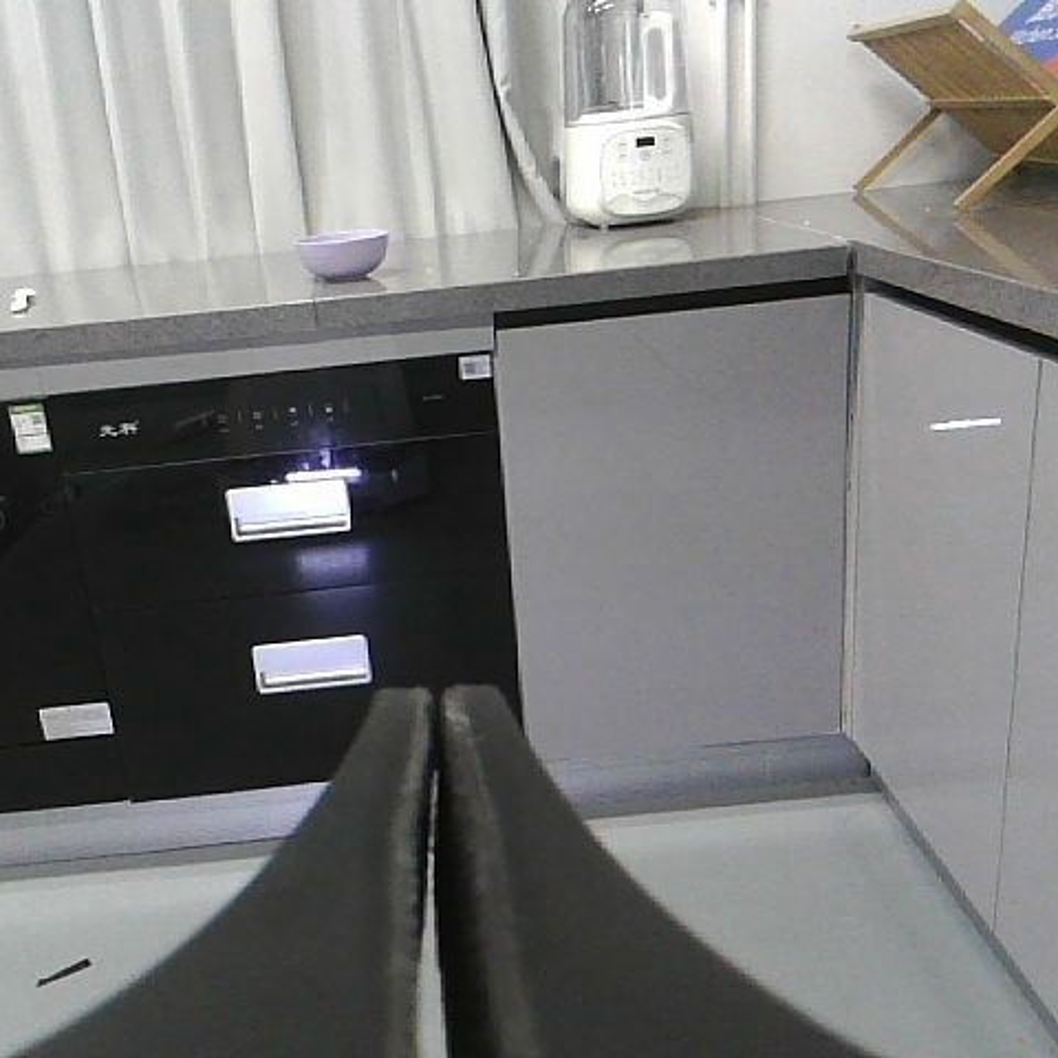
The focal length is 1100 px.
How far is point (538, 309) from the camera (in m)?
1.385
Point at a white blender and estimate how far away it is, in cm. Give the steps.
Pixel: (627, 124)
Opposite edges: (563, 114), (688, 114)
Size in the image = 688 - 563 = 125 px
Physical size ≈ 19.3 cm
Distance = focal length · physical size / size in the image = 1100 · 19.3 / 125 = 169.8 cm
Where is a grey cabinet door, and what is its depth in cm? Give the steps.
Pixel: (673, 519)
Opposite edges: (511, 546), (843, 520)
Size in the image = √((843 - 511)² + (546 - 520)²) = 333 px
Physical size ≈ 45.2 cm
Distance = focal length · physical size / size in the image = 1100 · 45.2 / 333 = 149.3 cm
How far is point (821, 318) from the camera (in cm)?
139.5
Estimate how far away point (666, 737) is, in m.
1.594
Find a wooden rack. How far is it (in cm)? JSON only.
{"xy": [992, 87], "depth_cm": 152.4}
